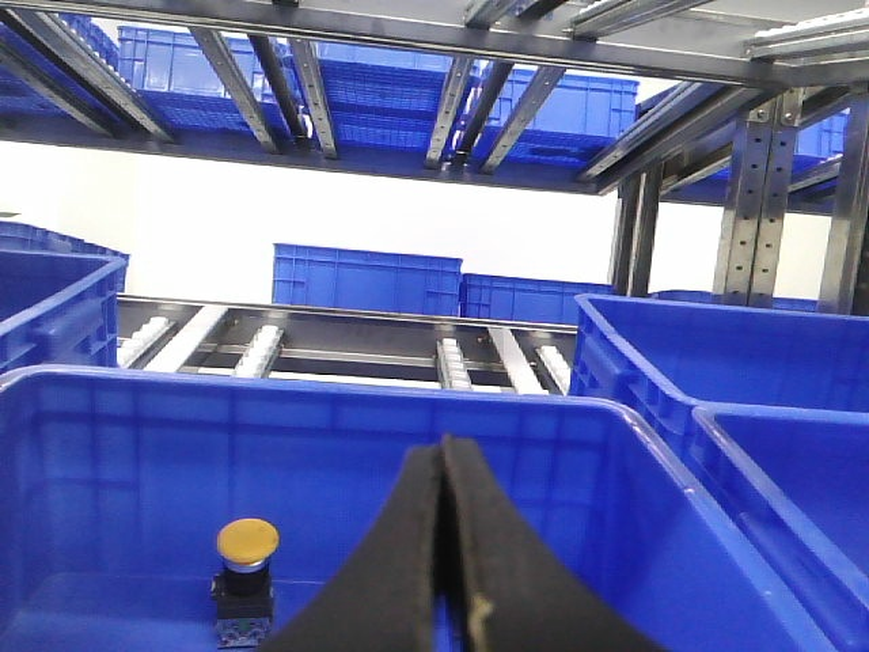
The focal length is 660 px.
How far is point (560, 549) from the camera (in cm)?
48.8
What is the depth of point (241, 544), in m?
0.409
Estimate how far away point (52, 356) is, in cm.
55.6
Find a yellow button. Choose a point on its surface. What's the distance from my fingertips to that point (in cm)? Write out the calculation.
Where the fingertips would meet: pixel (444, 492), depth: about 11.7 cm
Yellow button: pixel (247, 542), depth: about 41.1 cm
Ahead = object depth - fingertip depth = 41.1 - 11.7 = 29.4 cm
Right of the fingertips: about -11.9 cm
Down from the fingertips: about 11.0 cm
Total distance = sqrt(ahead^2 + right^2 + down^2) = sqrt(29.4^2 + (-11.9)^2 + 11.0^2) = 33.6 cm
